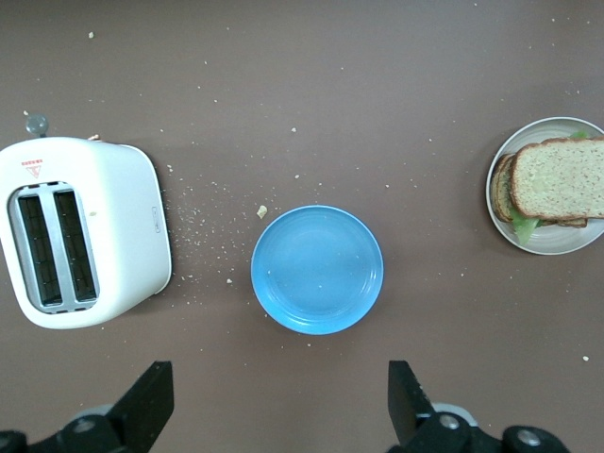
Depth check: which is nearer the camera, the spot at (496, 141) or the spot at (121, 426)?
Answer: The spot at (121, 426), it seems.
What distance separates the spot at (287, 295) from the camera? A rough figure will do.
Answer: About 57 cm.
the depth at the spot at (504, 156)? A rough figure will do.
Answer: Around 53 cm.
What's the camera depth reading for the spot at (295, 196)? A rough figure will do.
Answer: About 56 cm from the camera.
